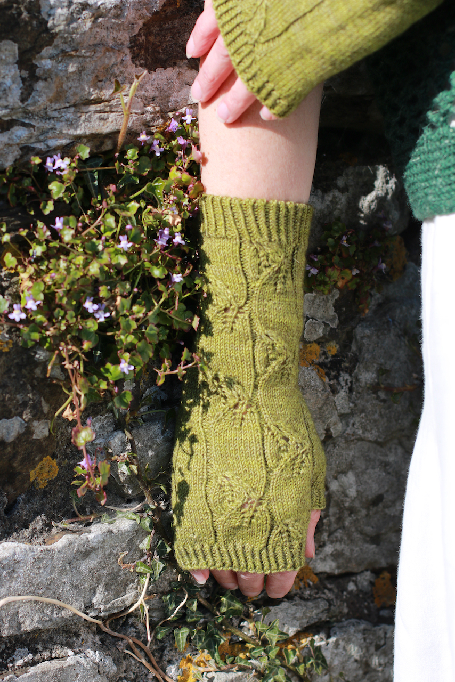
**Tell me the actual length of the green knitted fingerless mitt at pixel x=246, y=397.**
24.0 cm

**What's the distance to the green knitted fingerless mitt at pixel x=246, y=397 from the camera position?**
38.7 cm

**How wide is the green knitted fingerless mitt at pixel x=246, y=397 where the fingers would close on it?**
7.8 cm

